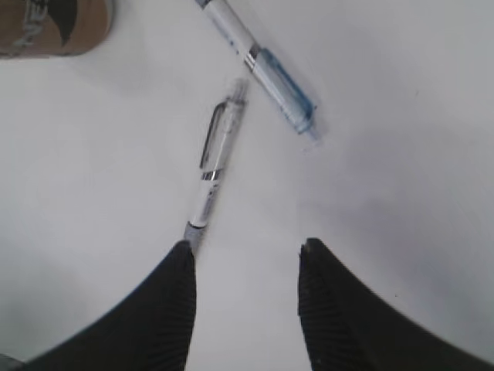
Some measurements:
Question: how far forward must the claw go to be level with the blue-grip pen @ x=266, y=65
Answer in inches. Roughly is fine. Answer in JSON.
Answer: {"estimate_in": 4}

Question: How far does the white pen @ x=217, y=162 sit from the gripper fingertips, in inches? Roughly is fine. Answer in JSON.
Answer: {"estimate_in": 4}

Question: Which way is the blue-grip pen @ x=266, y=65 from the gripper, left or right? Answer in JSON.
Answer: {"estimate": "right"}

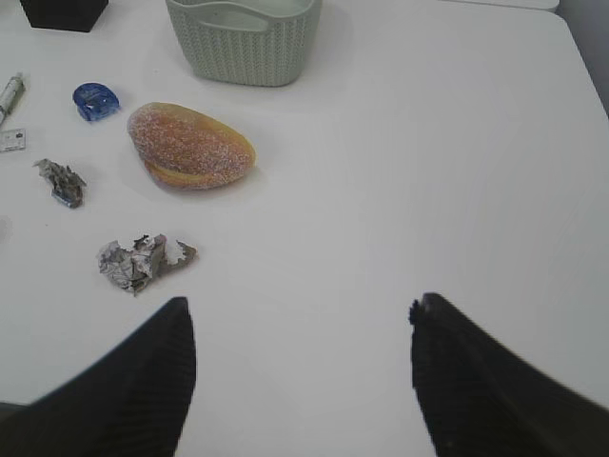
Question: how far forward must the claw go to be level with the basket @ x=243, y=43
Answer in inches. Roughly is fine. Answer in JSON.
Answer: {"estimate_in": 15}

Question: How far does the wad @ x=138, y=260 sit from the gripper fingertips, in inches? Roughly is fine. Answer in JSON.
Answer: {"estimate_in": 11}

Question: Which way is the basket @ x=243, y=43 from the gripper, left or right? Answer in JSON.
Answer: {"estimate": "left"}

